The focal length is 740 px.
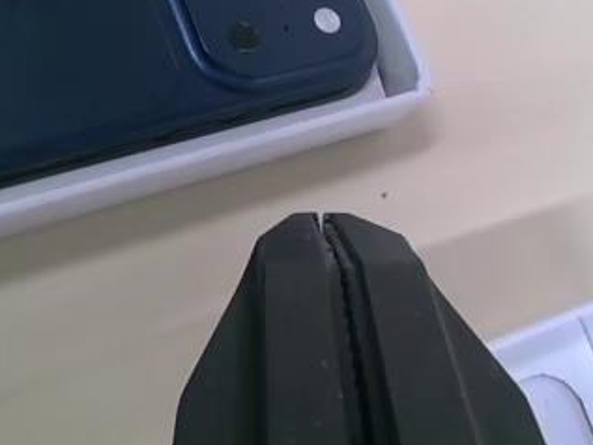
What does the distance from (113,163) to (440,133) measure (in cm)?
8.7

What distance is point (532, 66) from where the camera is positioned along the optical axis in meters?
0.211

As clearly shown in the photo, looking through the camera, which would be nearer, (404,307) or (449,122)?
(404,307)

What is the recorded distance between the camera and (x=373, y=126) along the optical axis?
7.11 inches

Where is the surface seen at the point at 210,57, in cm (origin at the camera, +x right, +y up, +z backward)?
(-1.8, 3.6, -15.6)

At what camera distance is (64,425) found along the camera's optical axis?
14.0cm

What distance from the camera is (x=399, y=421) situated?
0.062 m

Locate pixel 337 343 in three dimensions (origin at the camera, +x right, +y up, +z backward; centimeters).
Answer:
(0.4, -1.1, -7.1)

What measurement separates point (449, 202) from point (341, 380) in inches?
4.98

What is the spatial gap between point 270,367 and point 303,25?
117 millimetres

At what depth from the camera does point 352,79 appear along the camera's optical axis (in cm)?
17.2

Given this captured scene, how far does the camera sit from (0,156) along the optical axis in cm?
13.5

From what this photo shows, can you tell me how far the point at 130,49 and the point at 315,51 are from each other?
0.138 feet

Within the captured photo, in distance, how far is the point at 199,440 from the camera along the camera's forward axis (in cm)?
6.4

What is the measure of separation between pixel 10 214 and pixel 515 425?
103mm

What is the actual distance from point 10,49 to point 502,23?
0.137 metres

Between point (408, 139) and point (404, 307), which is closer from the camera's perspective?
point (404, 307)

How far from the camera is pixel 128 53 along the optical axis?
0.492 feet

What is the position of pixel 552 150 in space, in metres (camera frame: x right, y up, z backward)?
(0.070, 0.020, -0.204)

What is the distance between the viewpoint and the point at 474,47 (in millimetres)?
205
